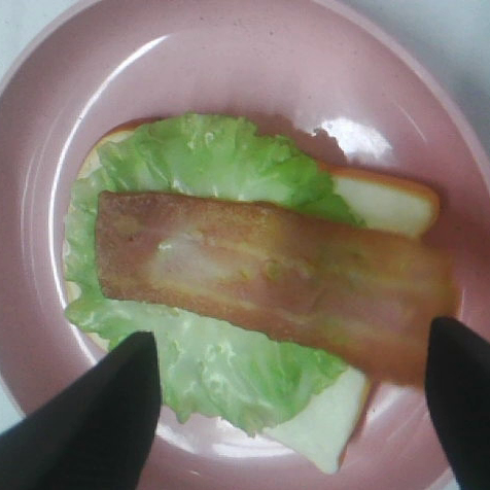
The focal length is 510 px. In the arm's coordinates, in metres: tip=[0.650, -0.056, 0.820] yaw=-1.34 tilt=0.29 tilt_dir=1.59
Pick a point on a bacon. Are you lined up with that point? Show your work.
Bacon: pixel (355, 292)
Going straight down, the gripper lands at: (321, 283)
Error right in the image ≈ 0.011 m
Error up in the image ≈ -0.002 m
Image right, in the arm's axes = (cos(yaw), sin(yaw)) = (cos(-1.34), sin(-1.34)) = (0.229, -0.973)
Image up, in the arm's axes = (-sin(yaw), cos(yaw)) = (0.973, 0.229)
Move = error right * image right + error up * image up = 0.011 * (0.229, -0.973) + (-0.002) * (0.973, 0.229) = (0.001, -0.011) m
Target = tip + move = (0.650, -0.056) + (0.001, -0.011) = (0.651, -0.067) m
Distance to move = sqrt(0.001^2 + (-0.011)^2) = 0.011 m
Lined up (within 0.02 m)? 0.011 < 0.02, so yes
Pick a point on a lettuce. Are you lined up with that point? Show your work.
Lettuce: pixel (222, 370)
Going straight down, the gripper lands at: (321, 283)
Error right in the image ≈ -0.034 m
Error up in the image ≈ -0.037 m
Image right, in the arm's axes = (cos(yaw), sin(yaw)) = (cos(-1.34), sin(-1.34)) = (0.229, -0.973)
Image up, in the arm's axes = (-sin(yaw), cos(yaw)) = (0.973, 0.229)
Move = error right * image right + error up * image up = -0.034 * (0.229, -0.973) + (-0.037) * (0.973, 0.229) = (-0.044, 0.025) m
Target = tip + move = (0.650, -0.056) + (-0.044, 0.025) = (0.606, -0.031) m
Distance to move = sqrt((-0.044)^2 + 0.025^2) = 0.051 m
Lined up (within 0.02 m)? 0.051 >= 0.02, so no
